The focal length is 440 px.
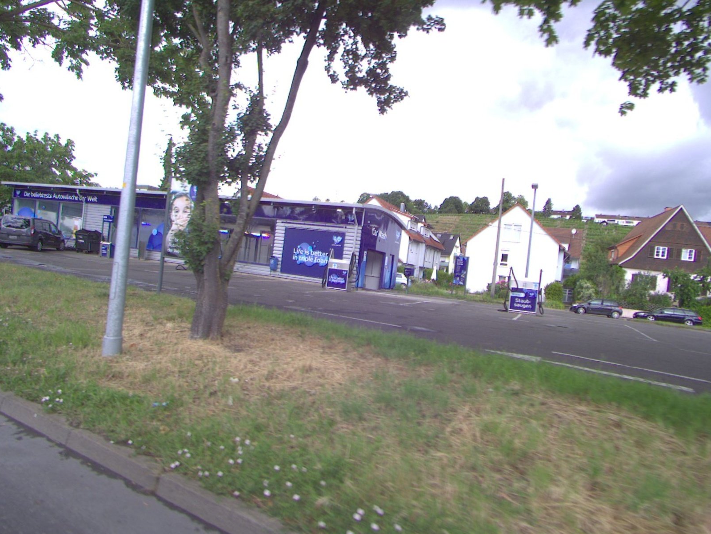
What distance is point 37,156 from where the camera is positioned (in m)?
44.7

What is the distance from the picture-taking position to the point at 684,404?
427 centimetres

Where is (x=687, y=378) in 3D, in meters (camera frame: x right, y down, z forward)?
(5.34, 1.72, 6.90)

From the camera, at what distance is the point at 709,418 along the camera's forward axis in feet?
13.2

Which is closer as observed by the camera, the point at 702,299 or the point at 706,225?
the point at 702,299

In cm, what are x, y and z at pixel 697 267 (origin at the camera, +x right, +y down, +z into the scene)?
(3270, 7, 4132)

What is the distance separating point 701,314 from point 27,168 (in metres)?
64.1

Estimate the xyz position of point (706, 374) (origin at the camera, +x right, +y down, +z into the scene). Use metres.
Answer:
(6.23, 1.83, 7.62)

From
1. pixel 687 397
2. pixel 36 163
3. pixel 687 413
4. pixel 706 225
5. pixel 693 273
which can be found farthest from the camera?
pixel 36 163

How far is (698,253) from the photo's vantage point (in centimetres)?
4142

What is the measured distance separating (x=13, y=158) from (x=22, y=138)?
7686 millimetres

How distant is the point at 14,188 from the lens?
3830 centimetres

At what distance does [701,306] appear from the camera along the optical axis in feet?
124

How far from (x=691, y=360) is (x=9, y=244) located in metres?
30.0

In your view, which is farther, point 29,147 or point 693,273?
point 29,147

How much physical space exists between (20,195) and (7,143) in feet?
41.6

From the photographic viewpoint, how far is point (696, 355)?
10083 mm

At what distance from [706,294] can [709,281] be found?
594cm

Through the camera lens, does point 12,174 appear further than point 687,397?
Yes

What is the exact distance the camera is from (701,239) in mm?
41312

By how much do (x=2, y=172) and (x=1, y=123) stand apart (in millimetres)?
6157

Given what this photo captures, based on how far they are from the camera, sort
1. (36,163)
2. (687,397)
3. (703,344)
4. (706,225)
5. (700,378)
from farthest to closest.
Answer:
(36,163) → (706,225) → (703,344) → (700,378) → (687,397)

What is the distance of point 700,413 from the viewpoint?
4127mm
